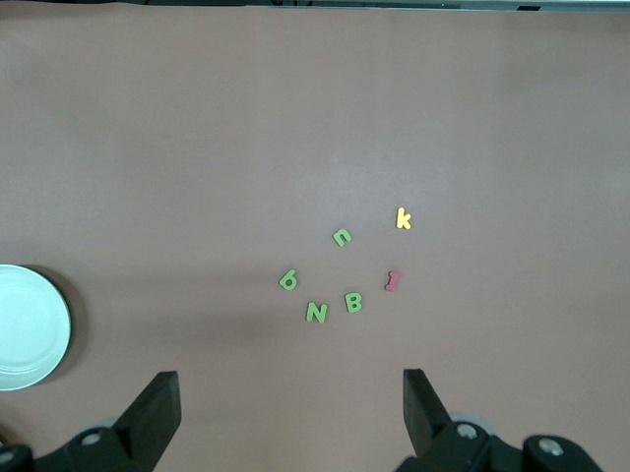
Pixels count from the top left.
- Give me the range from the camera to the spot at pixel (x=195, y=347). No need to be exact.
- Around 63 cm
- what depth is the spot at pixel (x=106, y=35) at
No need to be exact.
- Around 60 cm
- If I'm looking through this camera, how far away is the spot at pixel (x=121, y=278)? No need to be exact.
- Around 62 cm
